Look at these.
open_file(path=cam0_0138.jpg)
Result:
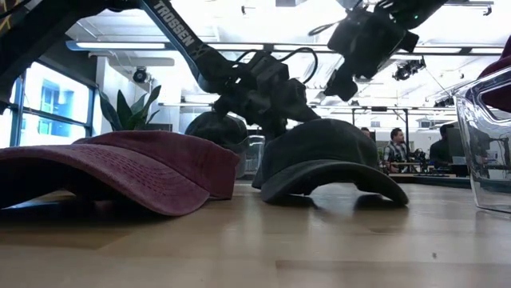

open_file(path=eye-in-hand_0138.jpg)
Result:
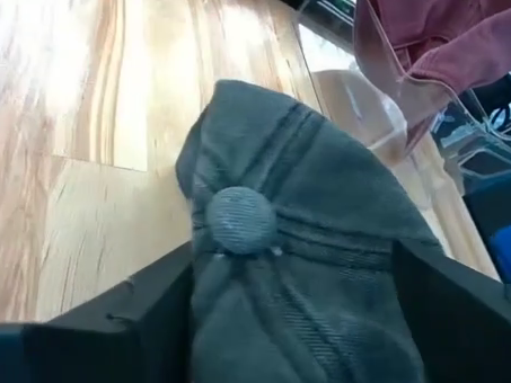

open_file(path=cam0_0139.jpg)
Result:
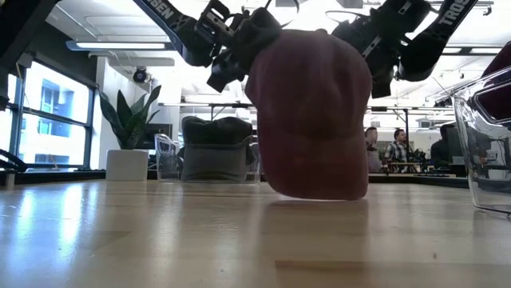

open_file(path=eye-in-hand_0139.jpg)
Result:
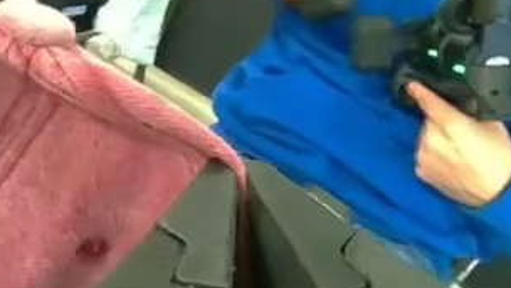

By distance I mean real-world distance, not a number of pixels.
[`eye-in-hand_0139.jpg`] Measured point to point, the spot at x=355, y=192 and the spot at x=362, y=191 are 0.3 inches apart.
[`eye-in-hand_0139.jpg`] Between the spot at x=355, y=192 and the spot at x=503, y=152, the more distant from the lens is the spot at x=355, y=192.
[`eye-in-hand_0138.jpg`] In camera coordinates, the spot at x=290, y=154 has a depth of 4.3 inches.
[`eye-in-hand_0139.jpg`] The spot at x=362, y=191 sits 26.7 inches from the camera.
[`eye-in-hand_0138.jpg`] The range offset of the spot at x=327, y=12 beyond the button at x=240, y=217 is 13.4 inches.
